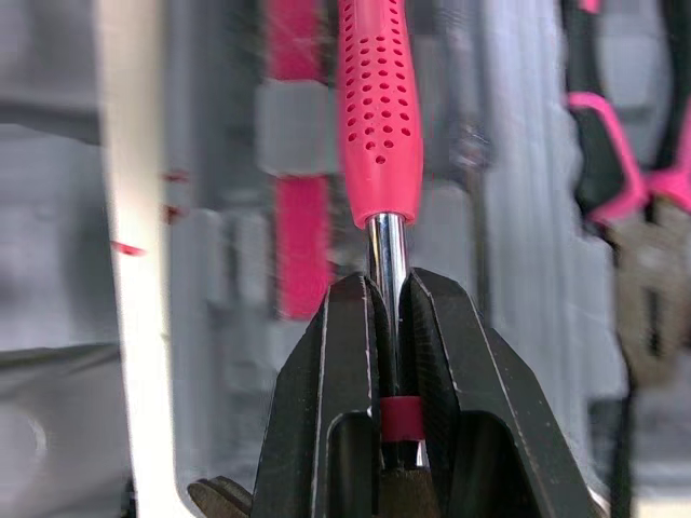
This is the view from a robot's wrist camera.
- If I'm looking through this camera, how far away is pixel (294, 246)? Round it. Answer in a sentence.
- From the viewpoint of this photo, pixel (294, 246) is 12 centimetres away.
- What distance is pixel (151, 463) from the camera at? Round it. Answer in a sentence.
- Pixel (151, 463) has a depth from the camera of 14 centimetres.
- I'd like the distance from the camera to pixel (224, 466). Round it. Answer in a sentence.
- In this image, the depth of pixel (224, 466) is roughly 13 centimetres.
